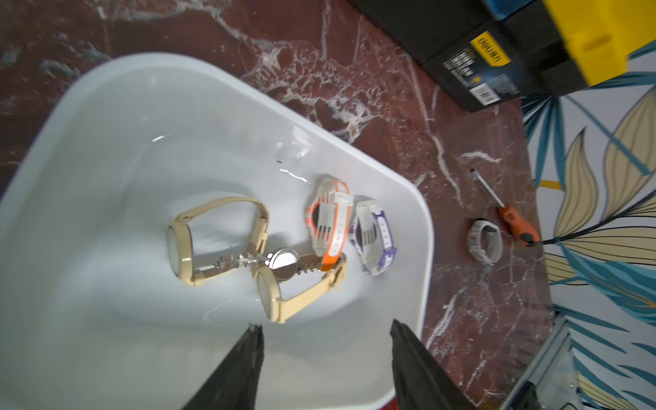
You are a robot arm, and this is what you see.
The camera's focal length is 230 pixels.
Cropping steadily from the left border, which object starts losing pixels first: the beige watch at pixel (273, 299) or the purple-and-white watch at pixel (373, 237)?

the beige watch

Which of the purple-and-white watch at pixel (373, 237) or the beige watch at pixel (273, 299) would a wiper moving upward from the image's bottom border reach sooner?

the beige watch

